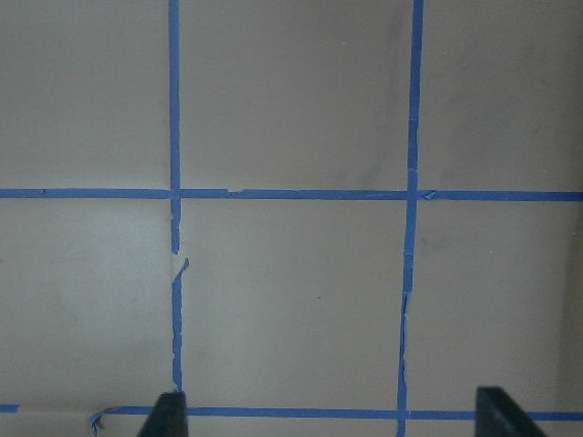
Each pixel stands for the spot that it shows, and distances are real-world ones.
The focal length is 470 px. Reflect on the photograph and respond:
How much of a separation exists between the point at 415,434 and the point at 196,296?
282 mm

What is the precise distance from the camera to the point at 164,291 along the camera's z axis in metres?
0.50

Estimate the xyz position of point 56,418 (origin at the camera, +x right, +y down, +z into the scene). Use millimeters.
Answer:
(-260, 221, 518)

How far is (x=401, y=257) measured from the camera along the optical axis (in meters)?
0.49

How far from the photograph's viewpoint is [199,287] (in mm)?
501

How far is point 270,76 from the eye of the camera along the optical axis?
478mm

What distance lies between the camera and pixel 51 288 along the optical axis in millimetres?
504

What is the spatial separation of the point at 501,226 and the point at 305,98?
0.24m

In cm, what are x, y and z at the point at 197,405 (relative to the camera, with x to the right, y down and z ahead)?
(-10.3, 20.5, 51.4)

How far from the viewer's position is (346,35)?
47.3cm

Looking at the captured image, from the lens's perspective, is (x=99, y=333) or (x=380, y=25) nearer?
(x=380, y=25)

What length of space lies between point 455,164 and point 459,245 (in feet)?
0.27

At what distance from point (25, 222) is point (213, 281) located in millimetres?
207

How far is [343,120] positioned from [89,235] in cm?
28.9

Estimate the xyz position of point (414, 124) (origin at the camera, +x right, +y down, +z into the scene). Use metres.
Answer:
(0.124, -0.095, 0.481)

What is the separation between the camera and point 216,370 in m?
0.51

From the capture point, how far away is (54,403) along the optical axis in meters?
0.52

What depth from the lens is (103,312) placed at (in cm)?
50.5

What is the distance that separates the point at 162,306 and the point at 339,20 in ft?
1.13
